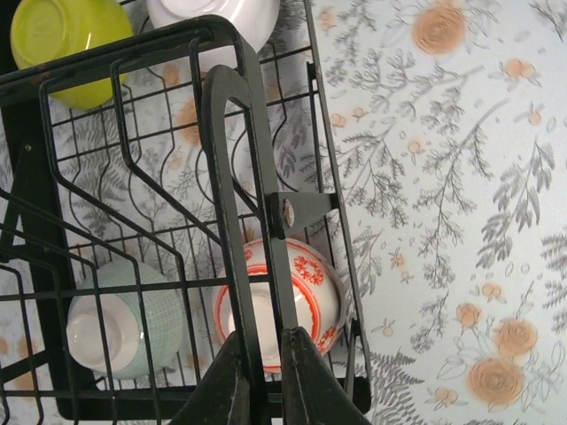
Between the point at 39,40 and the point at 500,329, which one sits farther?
the point at 500,329

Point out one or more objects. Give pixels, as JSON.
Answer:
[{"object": "dish rack", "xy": [28, 177]}]

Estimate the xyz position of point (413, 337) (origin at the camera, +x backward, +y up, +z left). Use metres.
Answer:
(-0.335, -0.107, -0.110)

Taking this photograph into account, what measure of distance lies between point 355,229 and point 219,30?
25.6cm

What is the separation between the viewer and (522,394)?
32.0 cm

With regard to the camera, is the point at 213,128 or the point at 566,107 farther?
the point at 566,107

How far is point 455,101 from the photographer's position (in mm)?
318

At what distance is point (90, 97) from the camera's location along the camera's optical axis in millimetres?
337

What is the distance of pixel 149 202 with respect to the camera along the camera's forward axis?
0.379 meters

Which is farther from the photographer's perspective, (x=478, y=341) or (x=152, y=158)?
(x=152, y=158)

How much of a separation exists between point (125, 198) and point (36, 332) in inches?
6.84

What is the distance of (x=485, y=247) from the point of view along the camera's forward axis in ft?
1.047

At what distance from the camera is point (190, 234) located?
37.2 cm

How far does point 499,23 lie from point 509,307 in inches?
8.87

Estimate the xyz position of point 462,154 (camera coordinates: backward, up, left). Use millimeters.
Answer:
(-319, 47, -144)

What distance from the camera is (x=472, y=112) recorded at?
316mm

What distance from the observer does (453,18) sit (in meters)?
0.314

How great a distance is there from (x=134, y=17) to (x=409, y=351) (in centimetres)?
40.8
